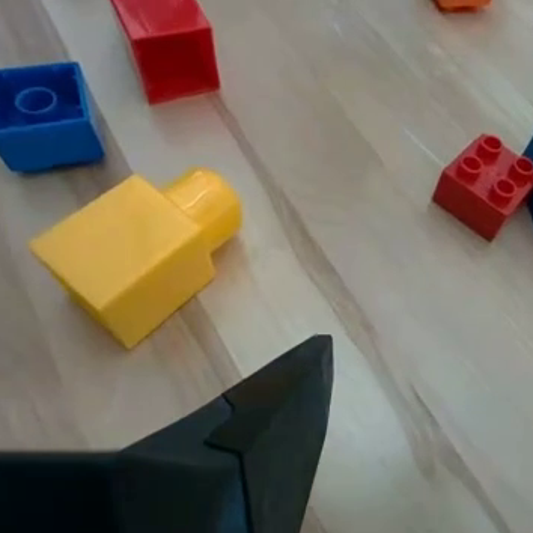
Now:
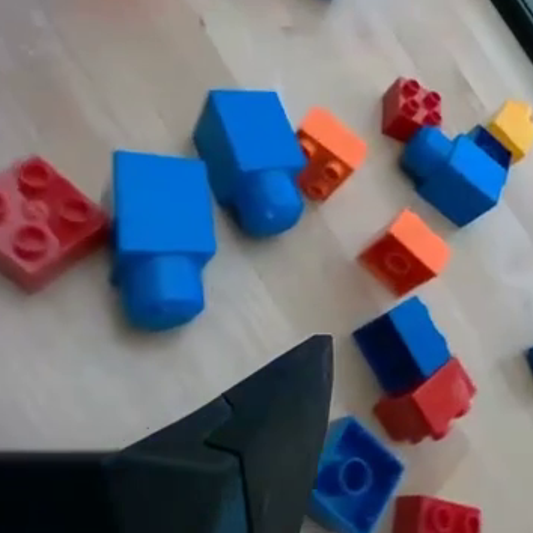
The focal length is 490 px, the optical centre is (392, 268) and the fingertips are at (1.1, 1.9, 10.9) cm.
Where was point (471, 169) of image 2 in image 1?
out of view
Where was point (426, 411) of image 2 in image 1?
out of view
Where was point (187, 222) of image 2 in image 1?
out of view
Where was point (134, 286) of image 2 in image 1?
out of view
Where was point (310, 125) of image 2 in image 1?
out of view
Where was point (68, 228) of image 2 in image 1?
[521, 180]
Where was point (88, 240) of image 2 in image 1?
[530, 190]
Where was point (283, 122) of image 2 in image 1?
out of view
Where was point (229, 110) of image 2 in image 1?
out of view
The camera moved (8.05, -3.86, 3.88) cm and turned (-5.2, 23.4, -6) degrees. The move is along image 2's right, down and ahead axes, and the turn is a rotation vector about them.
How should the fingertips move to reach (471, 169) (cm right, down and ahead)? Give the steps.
Match in image 1: out of view, so can't triangulate
Depth ≈ 27.7 cm
Right of the camera = (x - centre x) * depth / focal length = (471 - 392) * 27.7 / 490 = 4.5 cm
Down from the camera = (y - centre y) * depth / focal length = (169 - 268) * 27.7 / 490 = -5.6 cm
Offset = (right, down, depth) - fingertips = (4.5, -5.6, 27.7) - (1.1, 1.9, 10.9) = (3.4, -7.5, 16.8) cm
Is that point where the fingertips would close? no
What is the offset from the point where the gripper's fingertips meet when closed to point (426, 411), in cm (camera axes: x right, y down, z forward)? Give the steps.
Match in image 1: out of view, so can't triangulate
Depth ≈ 19.6 cm
Right of the camera = (x - centre x) * depth / focal length = (426 - 392) * 19.6 / 490 = 1.4 cm
Down from the camera = (y - centre y) * depth / focal length = (411 - 268) * 19.6 / 490 = 5.7 cm
Offset = (right, down, depth) - fingertips = (1.4, 5.7, 19.6) - (1.1, 1.9, 10.9) = (0.3, 3.8, 8.7) cm
Is that point where the fingertips would close? no
